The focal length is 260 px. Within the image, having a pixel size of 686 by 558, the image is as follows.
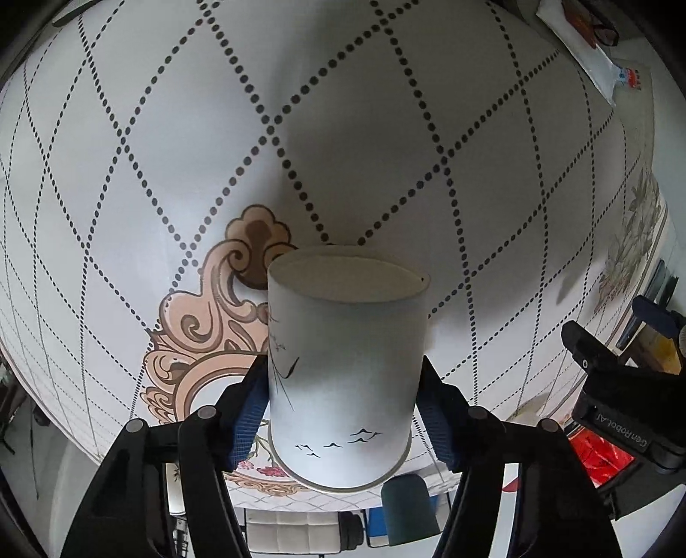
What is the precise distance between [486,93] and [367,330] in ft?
0.387

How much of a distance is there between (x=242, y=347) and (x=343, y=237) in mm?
82

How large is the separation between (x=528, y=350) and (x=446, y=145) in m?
0.186

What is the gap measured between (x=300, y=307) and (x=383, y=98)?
8.6cm

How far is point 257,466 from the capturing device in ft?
0.747

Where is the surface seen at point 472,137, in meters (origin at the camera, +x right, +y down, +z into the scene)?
(0.060, -0.069, 0.095)

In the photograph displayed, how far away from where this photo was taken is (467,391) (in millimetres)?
198

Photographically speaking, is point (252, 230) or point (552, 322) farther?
point (552, 322)

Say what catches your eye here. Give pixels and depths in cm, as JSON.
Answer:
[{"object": "white paper cup", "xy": [343, 377], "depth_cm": 7.9}]

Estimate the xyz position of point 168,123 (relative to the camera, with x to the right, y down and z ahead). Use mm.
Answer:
(-71, -68, 75)

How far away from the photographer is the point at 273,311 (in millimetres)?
86

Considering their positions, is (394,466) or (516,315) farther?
(516,315)

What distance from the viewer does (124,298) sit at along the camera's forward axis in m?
0.112

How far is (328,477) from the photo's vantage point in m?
0.090

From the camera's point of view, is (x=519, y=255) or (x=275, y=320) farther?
(x=519, y=255)

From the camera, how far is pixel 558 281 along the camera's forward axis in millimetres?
147

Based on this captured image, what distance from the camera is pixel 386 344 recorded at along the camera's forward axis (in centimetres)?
7.9

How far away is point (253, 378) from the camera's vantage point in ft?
0.322
